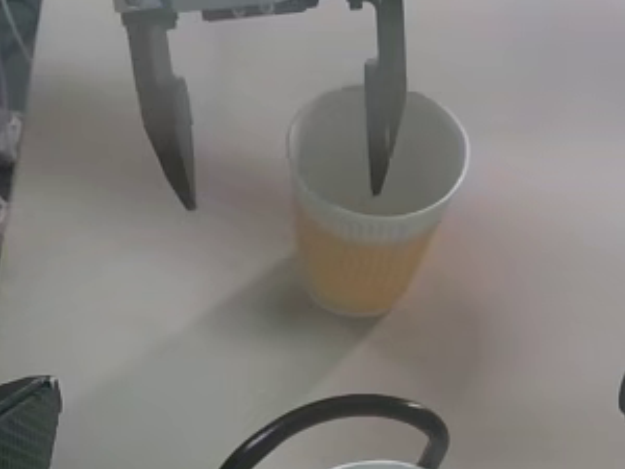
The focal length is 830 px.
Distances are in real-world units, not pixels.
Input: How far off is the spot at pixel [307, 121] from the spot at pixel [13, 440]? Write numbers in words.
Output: Two hundred sixty-one millimetres
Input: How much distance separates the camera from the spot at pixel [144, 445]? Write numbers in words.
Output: Three hundred thirty-four millimetres
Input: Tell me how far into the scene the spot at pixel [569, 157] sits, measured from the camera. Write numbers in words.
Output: Four hundred forty-five millimetres
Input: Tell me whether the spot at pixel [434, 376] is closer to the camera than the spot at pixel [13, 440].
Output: No
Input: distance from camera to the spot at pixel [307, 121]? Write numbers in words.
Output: Three hundred thirty-four millimetres
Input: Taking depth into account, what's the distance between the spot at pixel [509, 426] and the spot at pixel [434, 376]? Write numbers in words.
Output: Thirty-eight millimetres
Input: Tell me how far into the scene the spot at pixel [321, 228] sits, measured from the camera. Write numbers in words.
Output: Three hundred twenty-two millimetres
